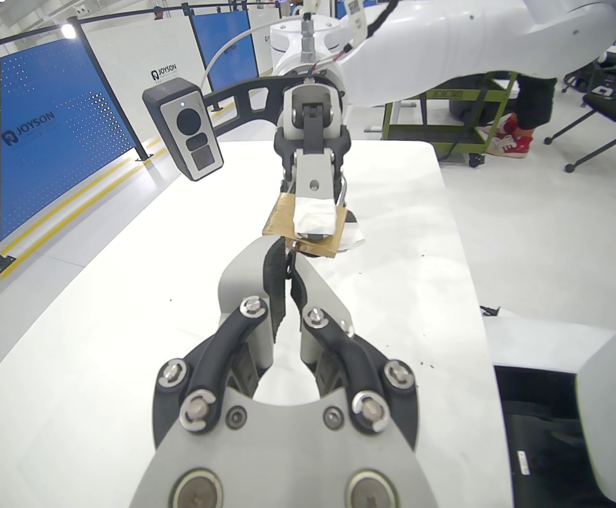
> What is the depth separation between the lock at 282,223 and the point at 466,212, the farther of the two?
111.4 centimeters
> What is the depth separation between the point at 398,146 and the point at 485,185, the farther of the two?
84.8 centimeters
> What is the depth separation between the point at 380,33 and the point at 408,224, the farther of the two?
15.1 centimeters
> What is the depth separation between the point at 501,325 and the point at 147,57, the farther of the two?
152.3 centimeters
